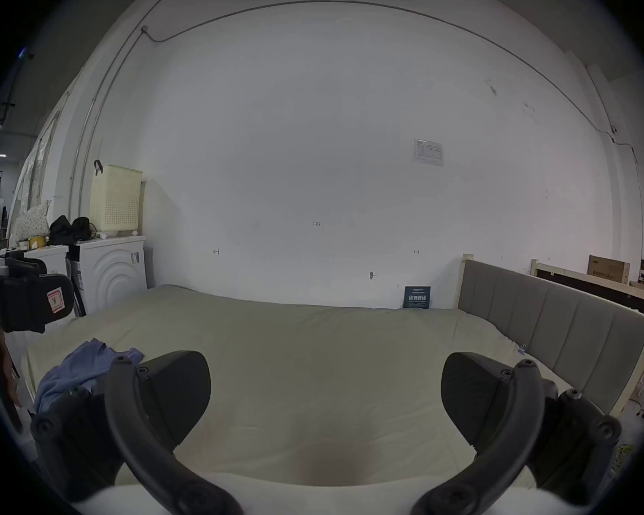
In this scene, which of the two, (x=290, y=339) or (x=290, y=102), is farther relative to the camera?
(x=290, y=102)

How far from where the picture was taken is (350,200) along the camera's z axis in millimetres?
1147

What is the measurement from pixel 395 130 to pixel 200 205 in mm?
1332

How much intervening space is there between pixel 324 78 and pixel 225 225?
1.167m

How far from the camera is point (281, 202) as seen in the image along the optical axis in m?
1.164

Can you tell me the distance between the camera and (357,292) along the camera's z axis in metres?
1.208

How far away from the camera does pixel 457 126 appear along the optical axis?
1.037m

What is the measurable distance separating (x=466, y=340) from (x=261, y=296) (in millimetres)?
1126

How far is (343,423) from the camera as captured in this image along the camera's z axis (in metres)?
0.379

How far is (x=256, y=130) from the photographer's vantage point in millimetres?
1108

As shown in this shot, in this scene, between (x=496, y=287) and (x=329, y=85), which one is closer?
(x=496, y=287)

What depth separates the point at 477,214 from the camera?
1.112 meters

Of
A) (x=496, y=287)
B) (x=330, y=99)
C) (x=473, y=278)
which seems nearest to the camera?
(x=496, y=287)

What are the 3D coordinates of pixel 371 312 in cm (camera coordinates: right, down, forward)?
(26.3, 30.0, 107.2)

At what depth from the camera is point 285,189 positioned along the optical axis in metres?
1.153

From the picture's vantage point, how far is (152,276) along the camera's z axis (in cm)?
127.2

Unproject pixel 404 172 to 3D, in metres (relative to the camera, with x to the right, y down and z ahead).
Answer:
(0.490, -0.509, 1.109)

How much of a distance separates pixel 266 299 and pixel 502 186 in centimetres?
184.3

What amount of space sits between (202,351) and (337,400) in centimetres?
47.4

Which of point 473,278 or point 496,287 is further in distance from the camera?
point 473,278

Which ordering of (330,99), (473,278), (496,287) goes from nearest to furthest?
(496,287)
(473,278)
(330,99)

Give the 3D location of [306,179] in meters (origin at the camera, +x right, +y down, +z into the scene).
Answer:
(-0.094, -0.452, 1.141)

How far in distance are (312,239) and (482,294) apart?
39.11 inches
